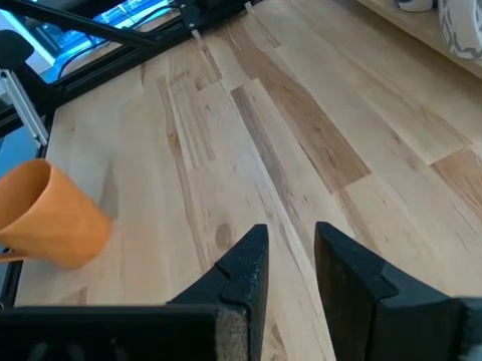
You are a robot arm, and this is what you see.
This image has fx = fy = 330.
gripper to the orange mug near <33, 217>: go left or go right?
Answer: left
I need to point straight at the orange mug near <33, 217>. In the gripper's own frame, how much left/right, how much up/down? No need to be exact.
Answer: left: 21 centimetres, down: 7 centimetres
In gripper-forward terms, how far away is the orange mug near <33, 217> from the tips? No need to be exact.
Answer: 16 centimetres
